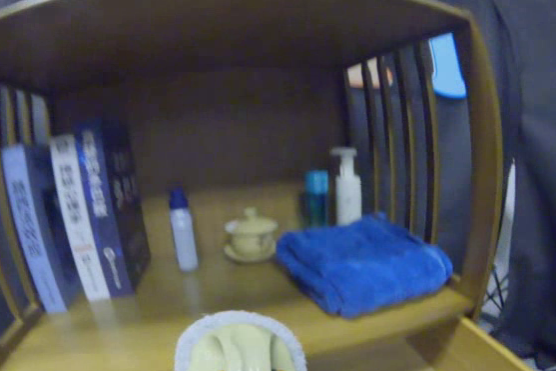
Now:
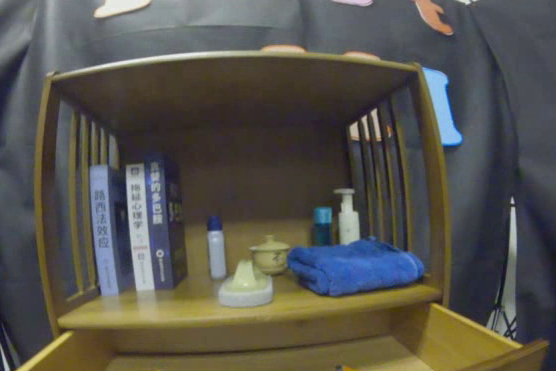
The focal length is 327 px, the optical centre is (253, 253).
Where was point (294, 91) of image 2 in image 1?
[288, 23]
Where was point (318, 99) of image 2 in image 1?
[309, 35]
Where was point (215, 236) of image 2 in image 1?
[180, 218]
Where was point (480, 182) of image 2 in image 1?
hidden
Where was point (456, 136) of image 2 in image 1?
[463, 86]
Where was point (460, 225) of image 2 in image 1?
[463, 186]
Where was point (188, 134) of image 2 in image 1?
[136, 82]
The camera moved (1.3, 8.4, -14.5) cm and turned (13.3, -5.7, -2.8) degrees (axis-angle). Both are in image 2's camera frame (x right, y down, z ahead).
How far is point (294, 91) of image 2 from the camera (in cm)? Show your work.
Same point in image 1: (288, 23)
Lens distortion: too large to triangulate
Depth ≈ 47.4 cm
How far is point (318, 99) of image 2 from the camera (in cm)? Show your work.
Same point in image 1: (309, 35)
Lens distortion: too large to triangulate
Depth ≈ 51.3 cm
